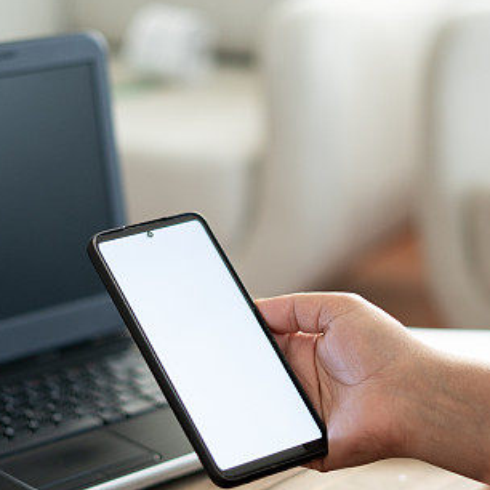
* **the smartphone located at <207, 348> depth:** 4.1 ft.
* **distance the smartphone located at <207, 348> to pixel <15, 377>:** 0.7 ft.
* **pixel <420, 481> depth from viewpoint:** 4.3 ft.
* **pixel <136, 426> range from camera:** 4.4 ft.
* **pixel <160, 327> camera distance:** 4.1 ft.
